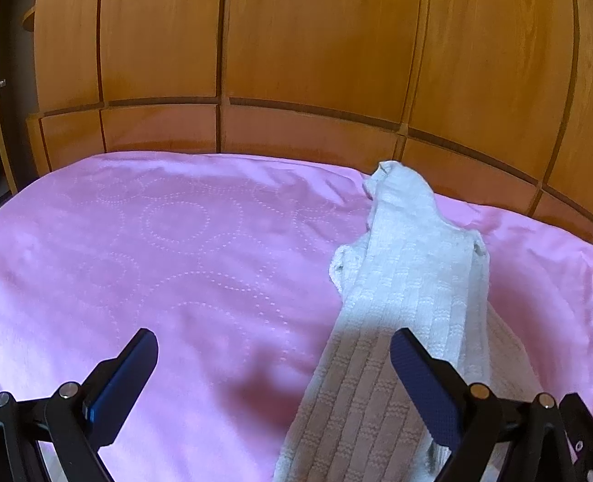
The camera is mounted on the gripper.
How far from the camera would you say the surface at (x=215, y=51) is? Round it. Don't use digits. fifty centimetres
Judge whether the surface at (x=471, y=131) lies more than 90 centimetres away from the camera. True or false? false
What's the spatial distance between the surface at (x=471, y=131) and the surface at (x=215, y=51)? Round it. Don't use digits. fifty-six centimetres
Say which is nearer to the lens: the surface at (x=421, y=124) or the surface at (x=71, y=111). the surface at (x=421, y=124)
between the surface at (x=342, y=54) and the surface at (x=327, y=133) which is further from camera the surface at (x=327, y=133)
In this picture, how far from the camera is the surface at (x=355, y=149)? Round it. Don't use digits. fifty-seven centimetres
